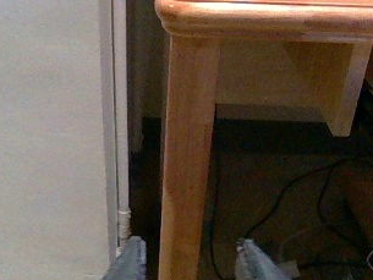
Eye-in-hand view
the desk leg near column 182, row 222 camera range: 0.45 meters.
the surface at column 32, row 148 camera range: 0.76 meters.
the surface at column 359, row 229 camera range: 1.28 meters.
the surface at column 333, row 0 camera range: 0.35 meters.
